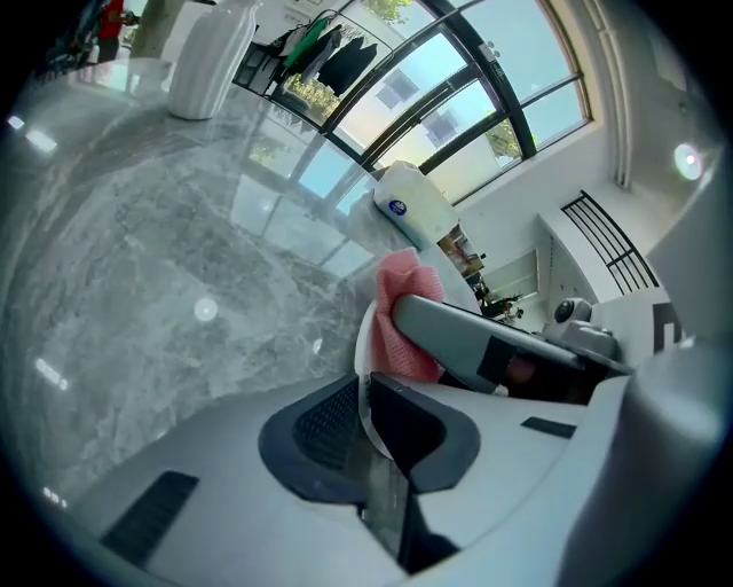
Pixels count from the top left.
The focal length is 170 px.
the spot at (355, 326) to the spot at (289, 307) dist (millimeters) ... 52
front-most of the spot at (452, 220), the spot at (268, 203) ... spot at (268, 203)
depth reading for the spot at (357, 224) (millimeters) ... 193
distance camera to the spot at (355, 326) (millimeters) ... 128
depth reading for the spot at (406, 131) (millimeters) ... 1993
